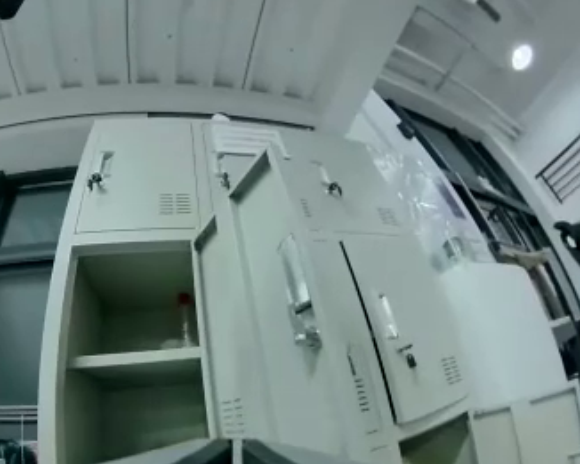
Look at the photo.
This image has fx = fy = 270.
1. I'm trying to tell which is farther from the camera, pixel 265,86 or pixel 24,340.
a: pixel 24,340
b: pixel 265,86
b
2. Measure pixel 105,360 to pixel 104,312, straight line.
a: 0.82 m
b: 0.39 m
b
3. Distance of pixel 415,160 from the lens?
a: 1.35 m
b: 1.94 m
a
